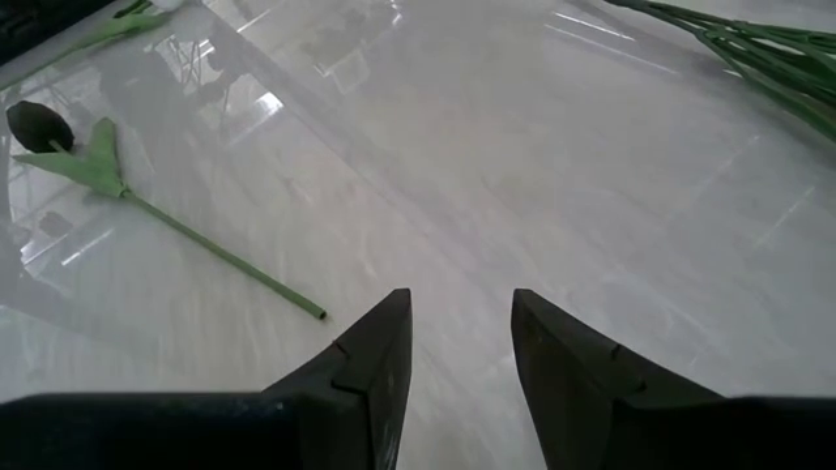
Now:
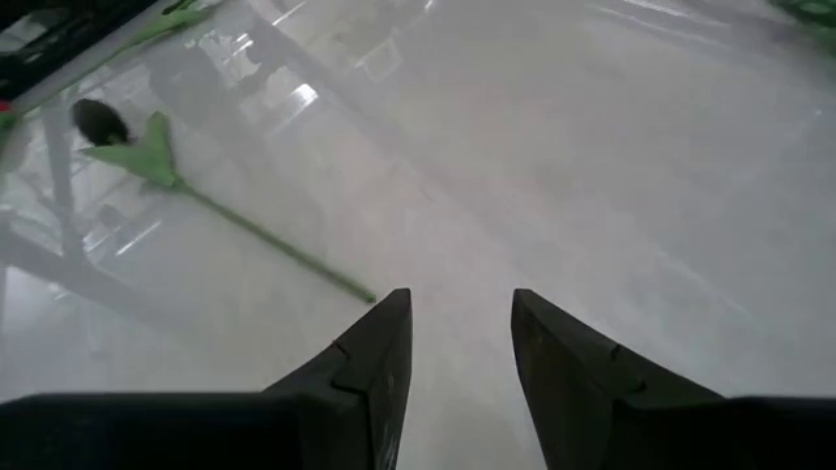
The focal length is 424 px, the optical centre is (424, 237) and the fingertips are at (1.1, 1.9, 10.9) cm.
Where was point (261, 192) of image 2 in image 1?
[217, 203]
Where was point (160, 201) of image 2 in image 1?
[106, 212]
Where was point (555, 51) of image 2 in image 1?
[515, 69]
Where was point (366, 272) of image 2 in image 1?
[322, 286]
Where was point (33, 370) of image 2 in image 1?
out of view
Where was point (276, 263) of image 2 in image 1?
[227, 277]
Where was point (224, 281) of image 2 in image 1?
[173, 295]
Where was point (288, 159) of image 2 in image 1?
[247, 169]
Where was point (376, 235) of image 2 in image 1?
[335, 248]
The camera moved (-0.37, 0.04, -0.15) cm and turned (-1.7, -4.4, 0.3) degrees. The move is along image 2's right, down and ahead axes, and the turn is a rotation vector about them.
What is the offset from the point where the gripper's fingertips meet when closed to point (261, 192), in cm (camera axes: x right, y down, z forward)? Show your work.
Match in image 1: (217, 203)
Lens distortion: small
Corrected for the turn = (217, 203) rotated by (1.7, 4.4, -0.3) degrees = (255, 193)
Shift in x = 255 - 261 = -6 px, too small to triangulate
Depth by eye ≈ 24.7 cm
Right of the camera = (x - centre x) * depth / focal length = (261 - 424) * 24.7 / 424 = -9.5 cm
Down from the camera = (y - centre y) * depth / focal length = (192 - 237) * 24.7 / 424 = -2.6 cm
Offset = (right, down, depth) - fingertips = (-9.5, -2.6, 24.7) - (1.1, 1.9, 10.9) = (-10.6, -4.5, 13.8) cm
Is that point where the fingertips would close? no
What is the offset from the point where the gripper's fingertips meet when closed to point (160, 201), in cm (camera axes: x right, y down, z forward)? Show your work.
Match in image 1: (106, 212)
Lens distortion: small
Corrected for the turn = (106, 212) rotated by (1.7, 4.4, -0.3) degrees = (153, 202)
Shift in x = 153 - 160 = -7 px, too small to triangulate
Depth by eye ≈ 27.8 cm
Right of the camera ≈ -17.5 cm
Down from the camera ≈ -2.4 cm
Offset = (right, down, depth) - fingertips = (-17.5, -2.4, 27.8) - (1.1, 1.9, 10.9) = (-18.6, -4.3, 16.9) cm
Is that point where the fingertips would close? no
